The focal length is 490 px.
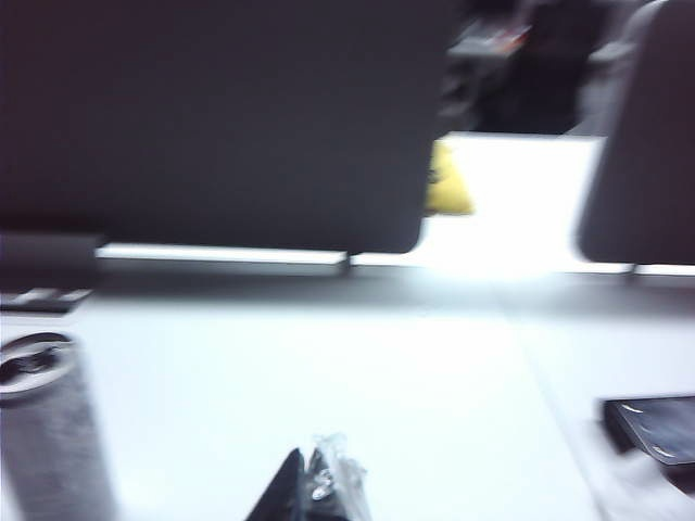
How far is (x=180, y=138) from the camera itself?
0.58 meters

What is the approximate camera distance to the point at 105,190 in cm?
61.2

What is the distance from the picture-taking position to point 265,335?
54.0 cm

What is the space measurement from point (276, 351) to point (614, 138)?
45.1 centimetres

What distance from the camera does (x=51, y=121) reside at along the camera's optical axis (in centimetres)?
57.0

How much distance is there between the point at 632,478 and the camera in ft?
1.22

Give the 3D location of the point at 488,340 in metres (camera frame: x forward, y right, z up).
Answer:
(0.551, 0.150, -0.091)

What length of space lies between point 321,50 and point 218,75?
11.7 centimetres

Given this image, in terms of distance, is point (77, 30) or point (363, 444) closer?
point (363, 444)

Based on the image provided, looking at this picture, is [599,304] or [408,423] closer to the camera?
[408,423]

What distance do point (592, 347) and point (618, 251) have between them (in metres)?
0.17

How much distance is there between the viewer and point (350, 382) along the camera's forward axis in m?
0.48

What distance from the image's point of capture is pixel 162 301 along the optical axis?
0.59 m

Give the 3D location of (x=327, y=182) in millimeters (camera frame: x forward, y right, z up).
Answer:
(606, -32, 94)

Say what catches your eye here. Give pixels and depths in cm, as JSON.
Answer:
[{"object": "can", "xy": [49, 429], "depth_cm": 27.5}]

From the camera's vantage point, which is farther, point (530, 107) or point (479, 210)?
point (530, 107)

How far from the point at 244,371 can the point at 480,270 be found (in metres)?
0.36

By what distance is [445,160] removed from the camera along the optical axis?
2.805 feet
